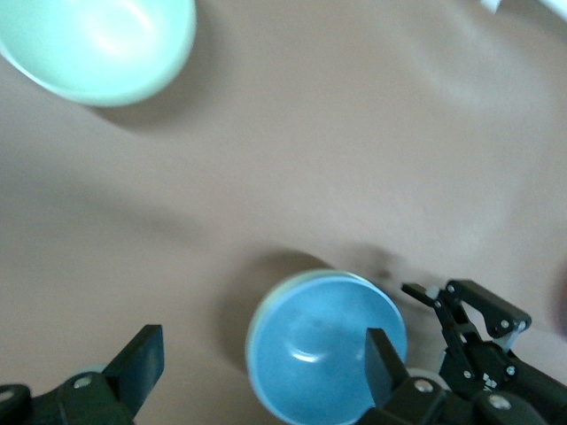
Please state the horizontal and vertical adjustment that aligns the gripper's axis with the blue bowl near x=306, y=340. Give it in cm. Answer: right by 2.8 cm, down by 6.6 cm
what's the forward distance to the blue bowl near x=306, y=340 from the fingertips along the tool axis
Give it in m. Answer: 0.149 m
